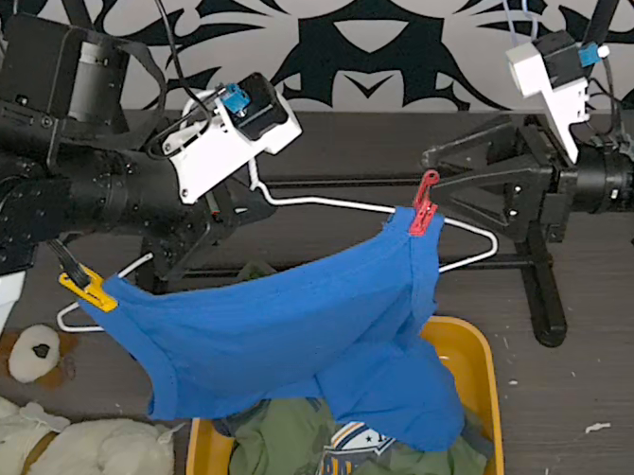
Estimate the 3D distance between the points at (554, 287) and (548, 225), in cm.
48.6
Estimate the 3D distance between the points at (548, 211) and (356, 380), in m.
0.348
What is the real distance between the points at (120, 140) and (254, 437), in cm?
46.7
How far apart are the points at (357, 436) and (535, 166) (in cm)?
41.0
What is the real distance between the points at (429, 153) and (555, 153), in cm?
10.1
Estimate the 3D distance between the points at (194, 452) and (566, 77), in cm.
57.2
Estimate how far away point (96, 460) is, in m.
0.763
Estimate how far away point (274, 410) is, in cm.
81.5
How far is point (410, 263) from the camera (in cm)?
60.7
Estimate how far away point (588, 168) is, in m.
0.546
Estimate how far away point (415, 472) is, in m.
0.777
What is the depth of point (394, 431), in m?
0.783
